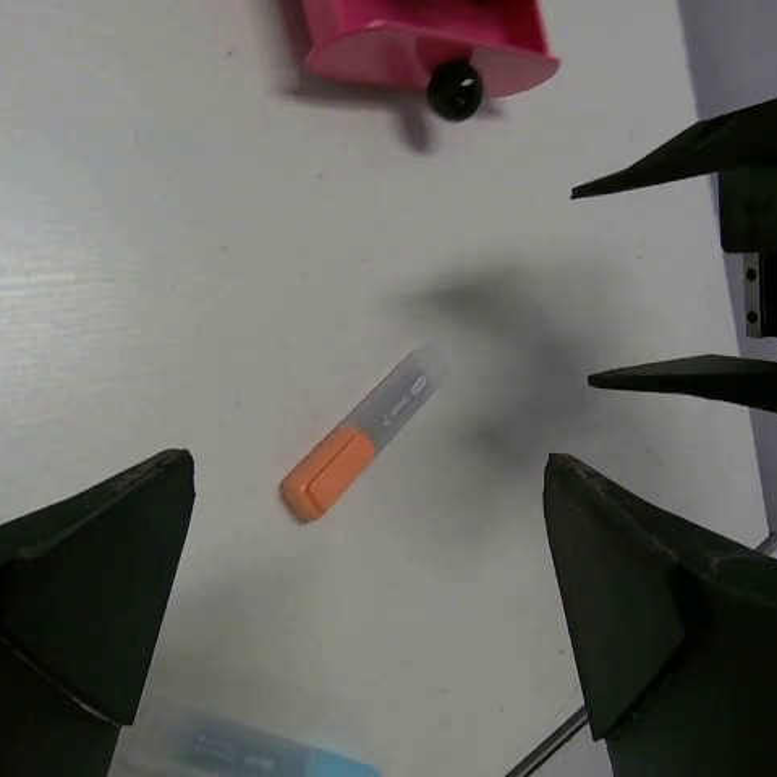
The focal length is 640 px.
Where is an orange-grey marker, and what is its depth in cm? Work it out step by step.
Location: (343, 454)
Endpoints: (348, 415), (383, 449)
Size in pixels = √((383 − 348)² + (449 − 415)²) = 49 px
Real size ≈ 2.3 cm
Depth = focal length × real size ÷ size in pixels = 640 × 2.3 ÷ 49 = 30.0 cm
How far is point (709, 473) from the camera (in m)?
0.585
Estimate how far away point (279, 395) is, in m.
0.287
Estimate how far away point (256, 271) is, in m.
0.285
